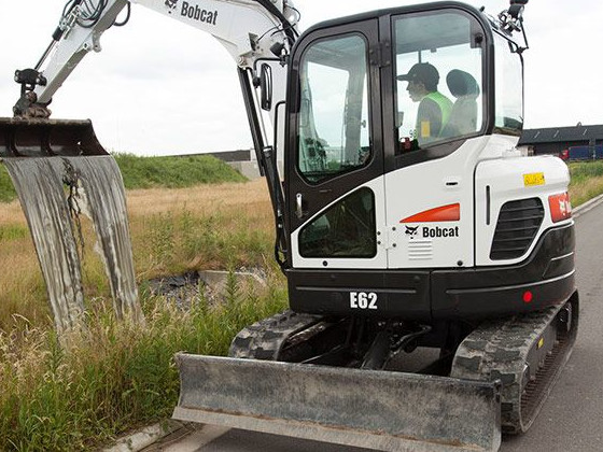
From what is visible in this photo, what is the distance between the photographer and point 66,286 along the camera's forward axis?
6.60 meters

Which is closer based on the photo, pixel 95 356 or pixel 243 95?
pixel 95 356

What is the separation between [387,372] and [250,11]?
3841 millimetres

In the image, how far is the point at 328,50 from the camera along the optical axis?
499 cm

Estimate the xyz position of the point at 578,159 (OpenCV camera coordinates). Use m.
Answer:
(31.37, -7.50, 76.69)

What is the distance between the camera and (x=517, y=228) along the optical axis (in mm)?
4711

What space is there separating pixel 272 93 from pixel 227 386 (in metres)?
2.77

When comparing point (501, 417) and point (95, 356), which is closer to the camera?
point (501, 417)

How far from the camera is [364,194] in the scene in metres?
4.87

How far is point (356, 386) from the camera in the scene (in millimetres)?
4331

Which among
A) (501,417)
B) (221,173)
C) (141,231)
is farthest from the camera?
(221,173)

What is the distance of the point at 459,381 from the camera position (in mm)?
4068

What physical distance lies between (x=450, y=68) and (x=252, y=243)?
8.21 m

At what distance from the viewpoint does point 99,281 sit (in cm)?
953

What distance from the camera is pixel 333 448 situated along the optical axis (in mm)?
4661

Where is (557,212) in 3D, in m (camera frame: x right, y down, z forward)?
(1.90, -0.10, 5.05)

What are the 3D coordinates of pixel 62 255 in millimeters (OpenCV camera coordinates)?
(-2371, 294, 6643)

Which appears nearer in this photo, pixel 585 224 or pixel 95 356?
pixel 95 356

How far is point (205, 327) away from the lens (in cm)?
596

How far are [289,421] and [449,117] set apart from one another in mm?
2342

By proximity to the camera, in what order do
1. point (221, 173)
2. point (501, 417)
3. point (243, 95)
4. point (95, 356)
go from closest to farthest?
point (501, 417), point (95, 356), point (243, 95), point (221, 173)

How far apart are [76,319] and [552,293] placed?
4.18 meters

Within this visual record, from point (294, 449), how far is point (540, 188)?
254 cm
